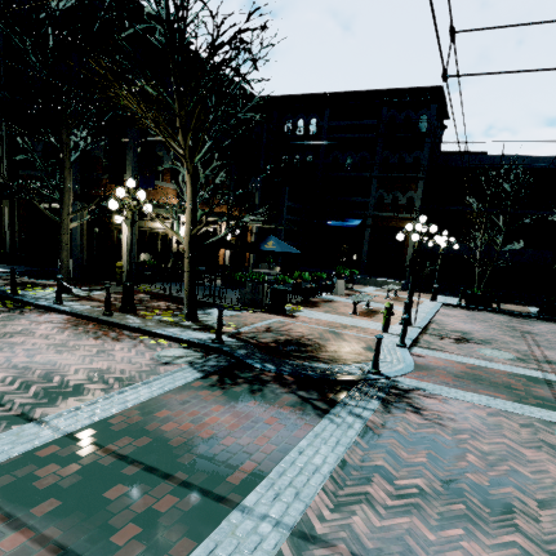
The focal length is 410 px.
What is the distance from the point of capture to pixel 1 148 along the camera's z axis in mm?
19114

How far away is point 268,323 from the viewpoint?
12.4 meters

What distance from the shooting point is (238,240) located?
80.1 ft

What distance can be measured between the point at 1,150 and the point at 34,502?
20.0m

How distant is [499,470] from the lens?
5204 mm

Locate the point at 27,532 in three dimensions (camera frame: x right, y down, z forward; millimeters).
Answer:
(-2157, 2195, 3318)

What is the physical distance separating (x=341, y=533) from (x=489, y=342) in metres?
11.6

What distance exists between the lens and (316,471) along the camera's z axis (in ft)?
15.5

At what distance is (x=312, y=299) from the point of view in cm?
1829

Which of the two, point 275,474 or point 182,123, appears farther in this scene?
point 182,123

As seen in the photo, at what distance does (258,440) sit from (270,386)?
2.08 meters

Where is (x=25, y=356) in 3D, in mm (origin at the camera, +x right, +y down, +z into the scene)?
(-4824, 1529, 7706)

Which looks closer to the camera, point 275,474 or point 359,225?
point 275,474

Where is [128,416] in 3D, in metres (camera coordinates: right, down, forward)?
(-2.13, 1.98, 5.67)

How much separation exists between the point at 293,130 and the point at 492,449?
94.4 ft

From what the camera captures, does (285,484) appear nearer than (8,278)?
Yes

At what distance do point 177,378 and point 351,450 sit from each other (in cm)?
349

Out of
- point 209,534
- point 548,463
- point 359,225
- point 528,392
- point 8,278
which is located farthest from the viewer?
point 359,225

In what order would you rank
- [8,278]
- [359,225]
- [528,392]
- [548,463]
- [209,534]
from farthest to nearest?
1. [359,225]
2. [8,278]
3. [528,392]
4. [548,463]
5. [209,534]

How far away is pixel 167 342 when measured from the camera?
961 cm

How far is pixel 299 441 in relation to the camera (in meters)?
5.41

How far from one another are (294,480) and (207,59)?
27.5 ft

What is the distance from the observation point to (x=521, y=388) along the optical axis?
28.7 ft
